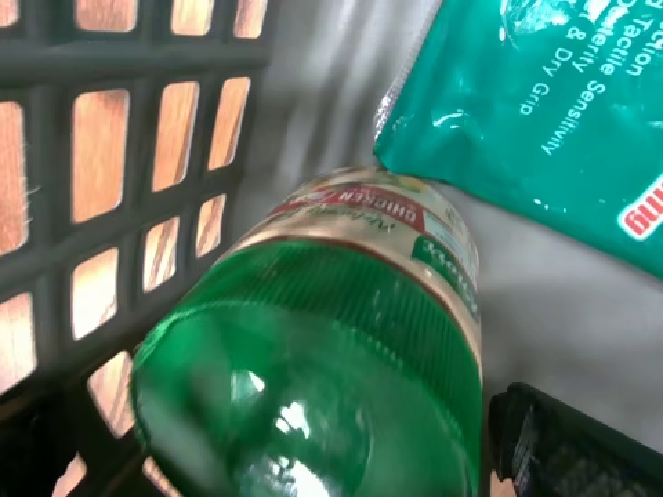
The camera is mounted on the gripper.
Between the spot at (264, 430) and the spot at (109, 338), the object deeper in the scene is the spot at (109, 338).
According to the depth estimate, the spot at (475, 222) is 13.9 centimetres from the camera.
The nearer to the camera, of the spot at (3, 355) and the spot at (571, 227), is the spot at (3, 355).
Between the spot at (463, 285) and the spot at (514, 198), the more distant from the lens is the spot at (514, 198).
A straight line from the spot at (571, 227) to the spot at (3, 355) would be 13.1 centimetres long.
